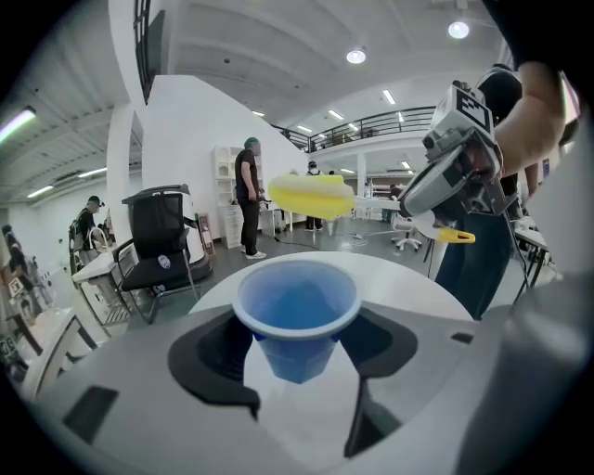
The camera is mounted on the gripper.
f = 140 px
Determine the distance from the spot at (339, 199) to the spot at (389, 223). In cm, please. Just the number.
467.8
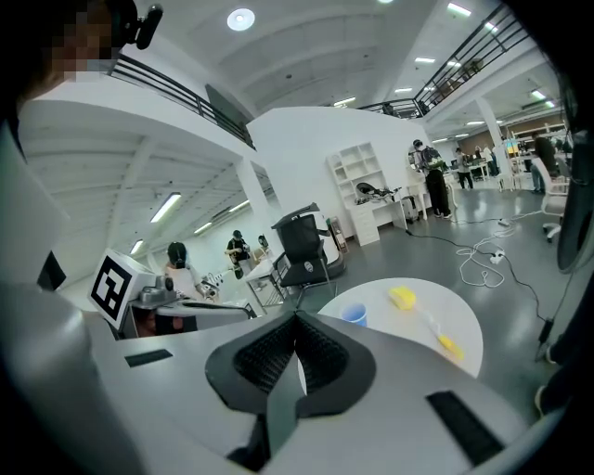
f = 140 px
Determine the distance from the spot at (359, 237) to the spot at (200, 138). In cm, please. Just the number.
284.3
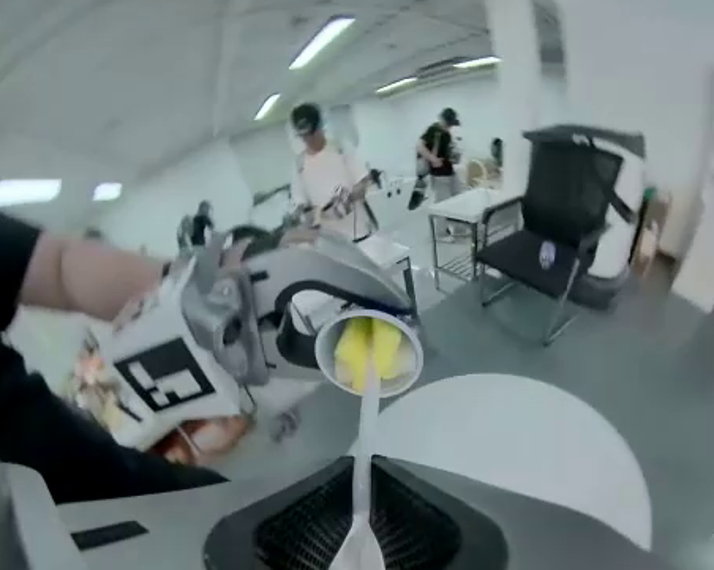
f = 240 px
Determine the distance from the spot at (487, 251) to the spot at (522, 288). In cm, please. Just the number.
59.2
